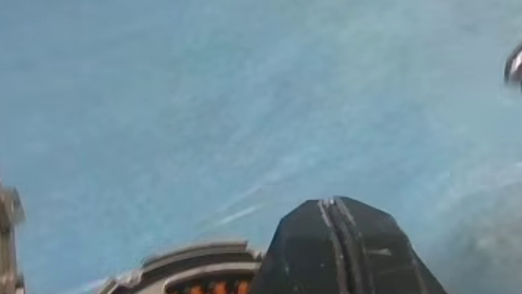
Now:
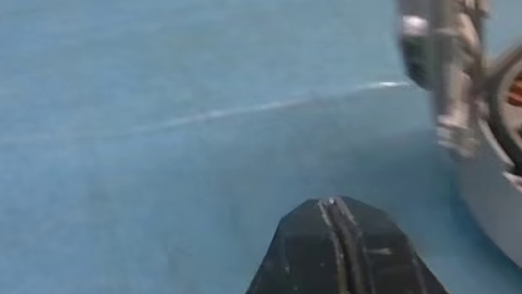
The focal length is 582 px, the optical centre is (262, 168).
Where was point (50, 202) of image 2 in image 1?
out of view
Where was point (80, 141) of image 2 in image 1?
out of view
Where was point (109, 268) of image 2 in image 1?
out of view
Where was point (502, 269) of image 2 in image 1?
out of view
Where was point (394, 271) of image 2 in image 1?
on the gripper
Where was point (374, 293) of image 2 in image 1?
on the gripper
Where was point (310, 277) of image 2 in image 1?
on the gripper
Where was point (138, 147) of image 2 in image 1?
out of view
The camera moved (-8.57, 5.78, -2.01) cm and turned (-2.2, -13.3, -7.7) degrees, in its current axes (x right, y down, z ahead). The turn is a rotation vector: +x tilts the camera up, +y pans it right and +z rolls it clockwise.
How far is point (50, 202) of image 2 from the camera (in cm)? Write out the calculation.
Match in image 1: out of view, so can't triangulate
Depth ≈ 16.6 cm
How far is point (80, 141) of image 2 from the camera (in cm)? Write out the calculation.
Match in image 1: out of view, so can't triangulate
Depth ≈ 18.6 cm
